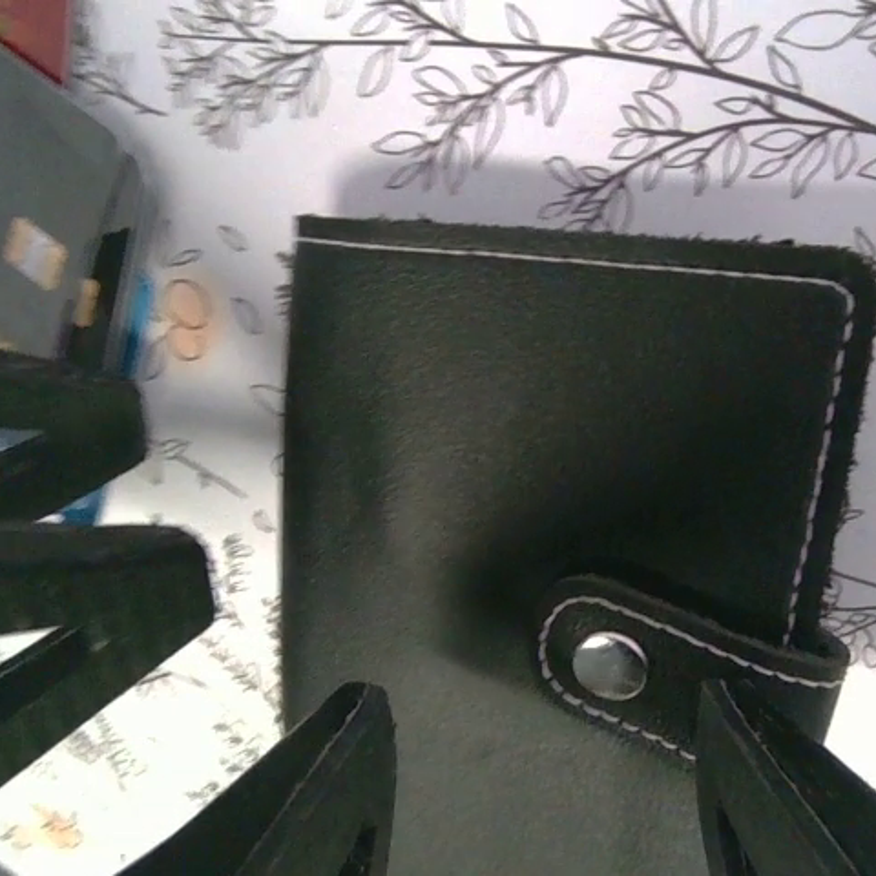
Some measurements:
Question: Looking down the gripper's axis, how far ahead of the tips is the card holder @ (577,396)?
Answer: 0.016 metres.

Question: Report the card holder @ (577,396)'s offset above or below the gripper's aim line in the tool frame.
Answer: Up 0.036 metres.

